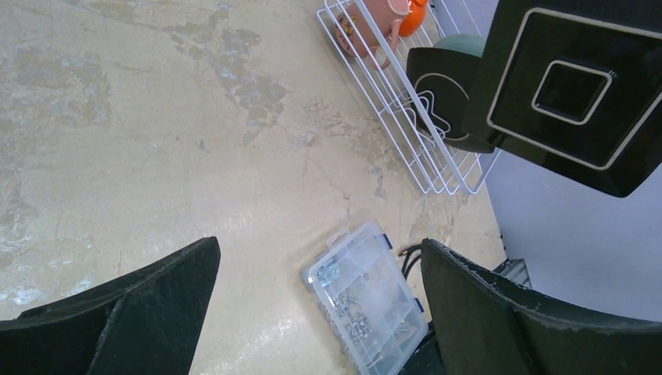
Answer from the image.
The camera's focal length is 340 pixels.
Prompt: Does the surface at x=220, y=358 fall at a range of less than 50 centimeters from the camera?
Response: yes

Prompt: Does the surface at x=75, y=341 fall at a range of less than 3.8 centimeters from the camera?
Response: no

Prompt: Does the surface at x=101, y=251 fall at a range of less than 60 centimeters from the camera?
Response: yes

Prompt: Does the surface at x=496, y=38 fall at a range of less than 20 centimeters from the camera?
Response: no

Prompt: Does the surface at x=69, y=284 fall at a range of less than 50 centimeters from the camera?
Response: yes

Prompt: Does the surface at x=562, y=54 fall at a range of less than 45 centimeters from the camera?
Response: yes

